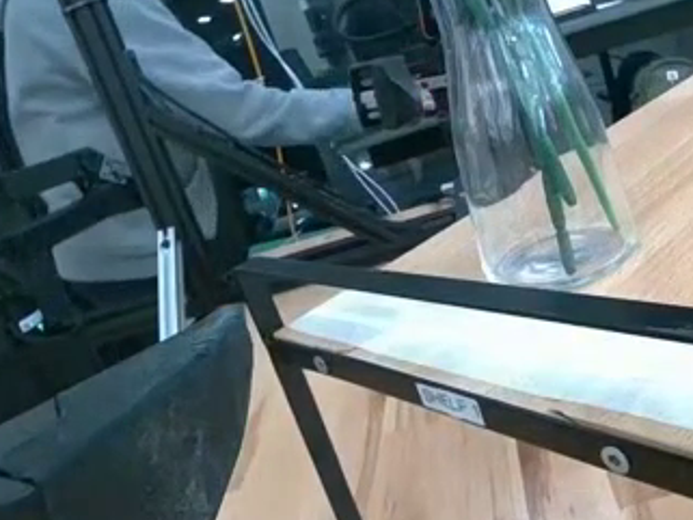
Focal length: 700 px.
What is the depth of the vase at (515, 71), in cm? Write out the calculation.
True size ≈ 4.3 cm
Edges: (452, 90), (570, 55)
Apparent size = √((570 - 452)² + (90 - 55)²) = 123 px
Depth = focal length · true size / apparent size = 700 · 4.3 / 123 = 24.5 cm
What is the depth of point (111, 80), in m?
0.718
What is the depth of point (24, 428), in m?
0.067
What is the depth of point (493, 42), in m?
0.231
